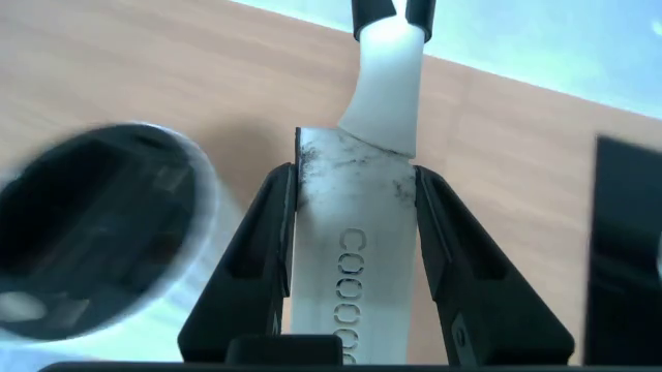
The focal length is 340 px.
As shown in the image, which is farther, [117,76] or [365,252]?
[117,76]

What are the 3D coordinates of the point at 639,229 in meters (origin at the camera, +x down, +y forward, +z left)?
(0.053, 0.392, -0.361)

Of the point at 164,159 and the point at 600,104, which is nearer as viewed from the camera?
the point at 164,159

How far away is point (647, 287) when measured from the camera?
1.183ft

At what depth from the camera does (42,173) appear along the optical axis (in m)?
0.216

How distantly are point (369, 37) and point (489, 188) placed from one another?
361mm

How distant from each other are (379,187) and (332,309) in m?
0.049

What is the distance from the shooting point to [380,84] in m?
0.131

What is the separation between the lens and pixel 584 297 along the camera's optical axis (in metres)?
0.360

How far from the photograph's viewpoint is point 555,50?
46.4cm

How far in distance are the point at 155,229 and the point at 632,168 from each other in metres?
0.550

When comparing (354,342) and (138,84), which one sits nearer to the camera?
(354,342)

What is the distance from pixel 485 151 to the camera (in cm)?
46.1

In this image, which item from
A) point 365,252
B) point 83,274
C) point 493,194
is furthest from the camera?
point 493,194

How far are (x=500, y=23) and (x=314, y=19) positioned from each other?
307mm

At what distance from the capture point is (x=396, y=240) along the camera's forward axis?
0.127 meters

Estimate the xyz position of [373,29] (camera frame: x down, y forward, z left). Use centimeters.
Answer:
(-5.9, 12.9, -1.7)

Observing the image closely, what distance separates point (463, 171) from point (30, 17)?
2.732 ft

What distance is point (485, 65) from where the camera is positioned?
1.726ft

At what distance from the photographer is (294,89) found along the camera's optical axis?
535mm

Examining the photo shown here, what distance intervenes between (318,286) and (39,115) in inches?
24.67

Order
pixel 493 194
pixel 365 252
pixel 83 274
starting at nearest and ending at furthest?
pixel 365 252 → pixel 83 274 → pixel 493 194

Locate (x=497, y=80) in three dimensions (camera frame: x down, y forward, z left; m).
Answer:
(-0.161, 0.519, -0.256)
